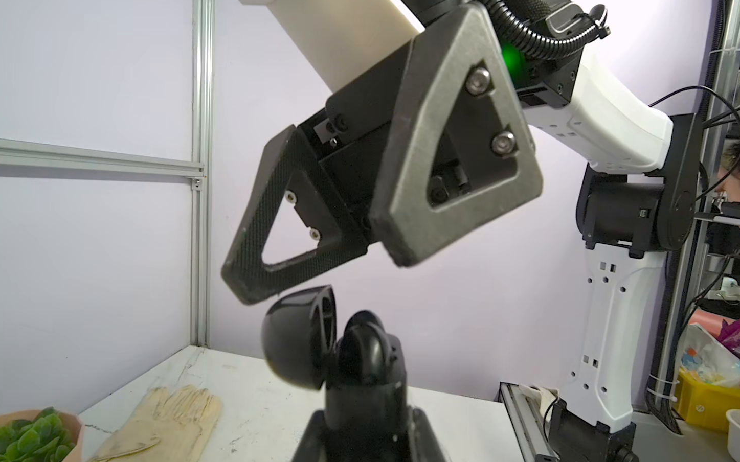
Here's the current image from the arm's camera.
From the viewpoint of this photo, the spot at <581, 52> is 9.2 inches away.
The depth of the spot at <684, 73> is 25.3 inches.
In this image, the spot at <525, 279> is behind the spot at <333, 436> by roughly 25.6 inches.
